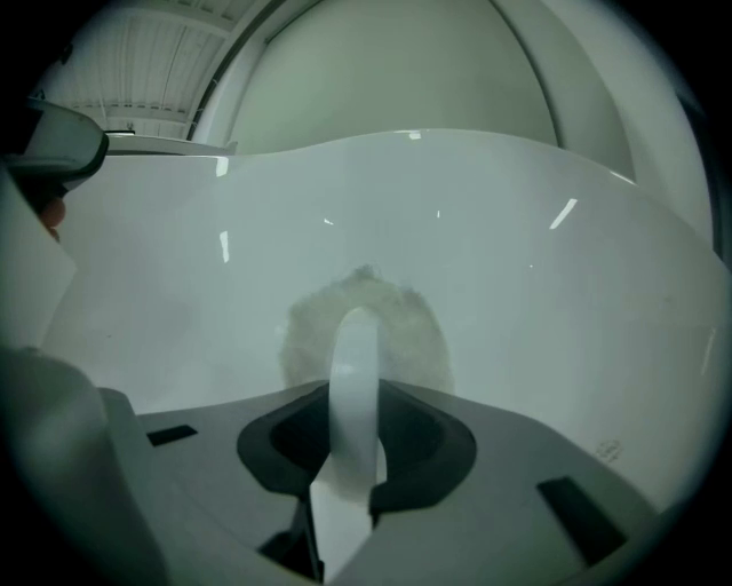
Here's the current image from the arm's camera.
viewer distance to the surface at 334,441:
8.6 cm
